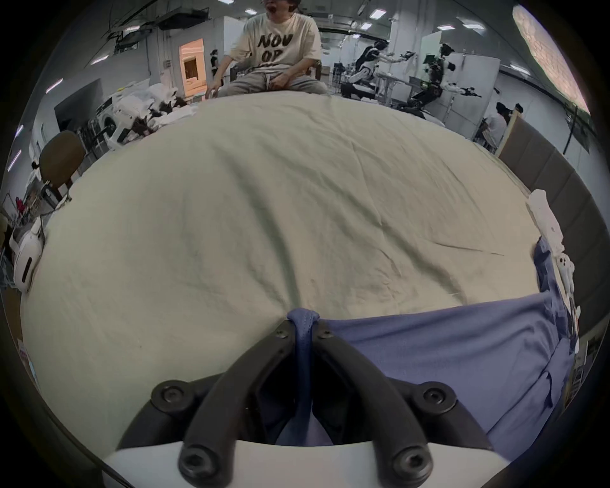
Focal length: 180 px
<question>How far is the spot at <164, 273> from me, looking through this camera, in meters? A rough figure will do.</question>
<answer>0.11</answer>
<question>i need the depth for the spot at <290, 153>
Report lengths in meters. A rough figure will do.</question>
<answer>0.21</answer>
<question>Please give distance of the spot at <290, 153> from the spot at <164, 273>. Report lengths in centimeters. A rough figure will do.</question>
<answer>19</answer>
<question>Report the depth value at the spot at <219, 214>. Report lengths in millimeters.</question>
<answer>146</answer>
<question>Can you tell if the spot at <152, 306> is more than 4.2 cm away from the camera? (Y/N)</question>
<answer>Y</answer>
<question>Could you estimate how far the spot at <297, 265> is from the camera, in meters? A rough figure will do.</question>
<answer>0.12</answer>
